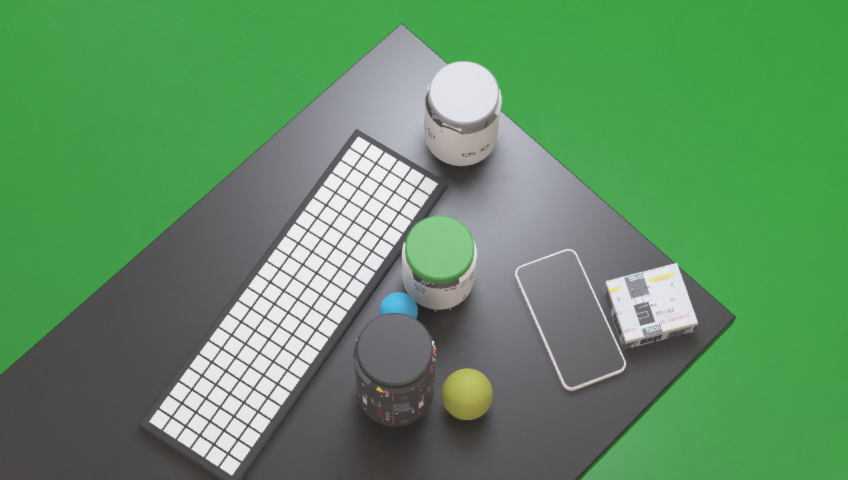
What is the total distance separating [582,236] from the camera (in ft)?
6.53

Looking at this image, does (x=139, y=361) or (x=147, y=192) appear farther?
(x=147, y=192)

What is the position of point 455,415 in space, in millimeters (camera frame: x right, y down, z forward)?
(35, 193, 1875)

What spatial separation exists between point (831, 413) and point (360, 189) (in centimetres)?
107.9

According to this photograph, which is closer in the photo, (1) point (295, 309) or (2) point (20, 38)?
(1) point (295, 309)

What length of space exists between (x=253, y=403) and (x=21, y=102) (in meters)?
1.21

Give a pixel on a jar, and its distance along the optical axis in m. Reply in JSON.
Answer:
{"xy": [394, 369], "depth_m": 1.771}

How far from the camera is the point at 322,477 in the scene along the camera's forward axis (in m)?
1.88

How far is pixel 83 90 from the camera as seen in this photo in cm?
292.3

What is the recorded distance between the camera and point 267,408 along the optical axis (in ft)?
6.20

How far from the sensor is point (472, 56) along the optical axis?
295.7 centimetres

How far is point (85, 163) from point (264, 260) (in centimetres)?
100.2

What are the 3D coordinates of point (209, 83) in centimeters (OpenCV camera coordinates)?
(-36.8, -26.8, 293.1)

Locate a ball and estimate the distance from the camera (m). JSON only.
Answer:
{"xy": [467, 394], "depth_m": 1.858}

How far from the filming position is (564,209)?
2.00 m

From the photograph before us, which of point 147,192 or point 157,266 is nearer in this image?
point 157,266

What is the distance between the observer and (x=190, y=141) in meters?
2.89

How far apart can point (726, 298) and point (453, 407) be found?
1040mm

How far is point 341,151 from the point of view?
6.602 feet
